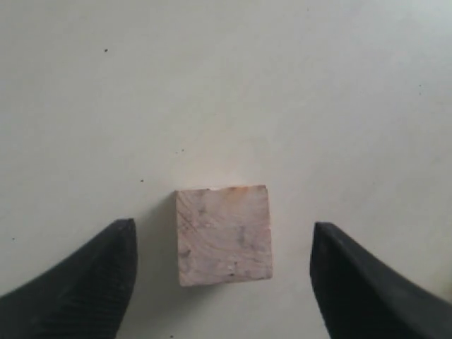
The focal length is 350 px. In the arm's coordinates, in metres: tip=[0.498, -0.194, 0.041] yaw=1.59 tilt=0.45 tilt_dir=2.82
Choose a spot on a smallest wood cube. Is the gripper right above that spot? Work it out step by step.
Smallest wood cube: pixel (223, 224)
Going straight down, the gripper lands at: (219, 235)
Gap right in the image: about 0.002 m
Gap up in the image: about 0.005 m
Image right, in the arm's axes = (cos(yaw), sin(yaw)) = (cos(1.59), sin(1.59)) = (-0.019, 1.000)
Image up, in the arm's axes = (-sin(yaw), cos(yaw)) = (-1.000, -0.019)
Move = gap right * image right + gap up * image up = 0.002 * (-0.019, 1.000) + 0.005 * (-1.000, -0.019) = (-0.005, 0.002) m
Target = tip + move = (0.498, -0.194) + (-0.005, 0.002) = (0.493, -0.192) m
Length of the move = sqrt((-0.005)^2 + 0.002^2) = 0.005 m
Lined up (within 0.02 m)? 0.005 < 0.02, so yes
